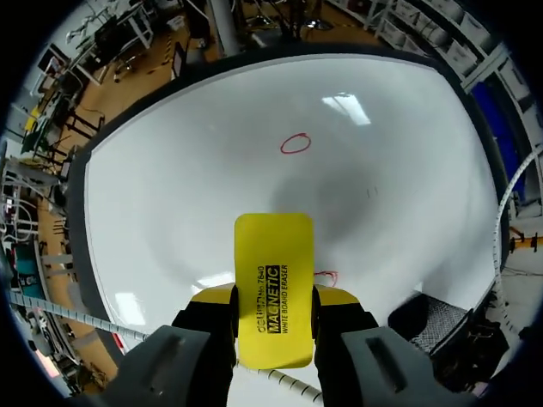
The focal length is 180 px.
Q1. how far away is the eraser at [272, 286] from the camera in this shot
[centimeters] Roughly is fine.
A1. 9 centimeters

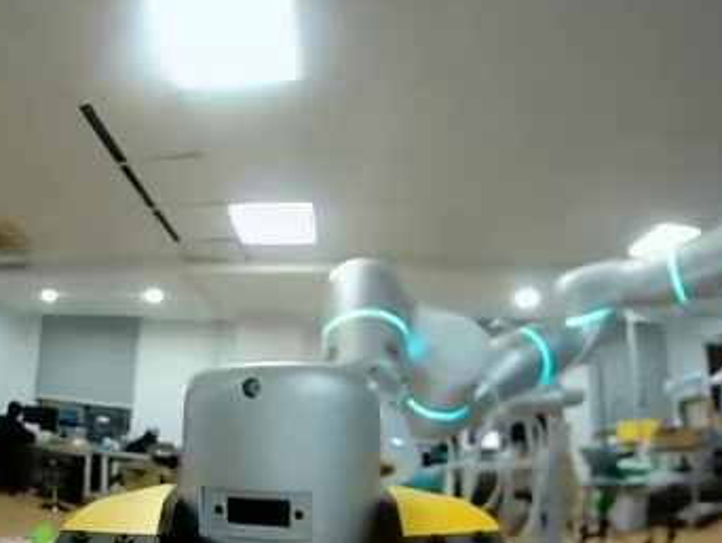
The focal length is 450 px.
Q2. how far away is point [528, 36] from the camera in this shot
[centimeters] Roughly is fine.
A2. 176 centimeters

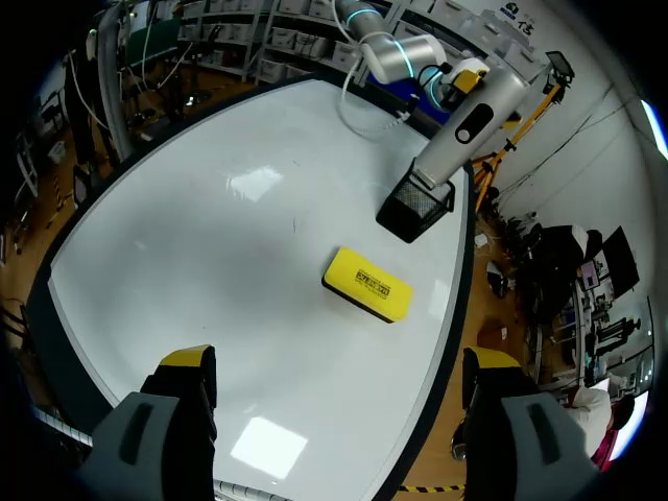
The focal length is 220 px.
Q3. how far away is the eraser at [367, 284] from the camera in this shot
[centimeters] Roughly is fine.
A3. 27 centimeters

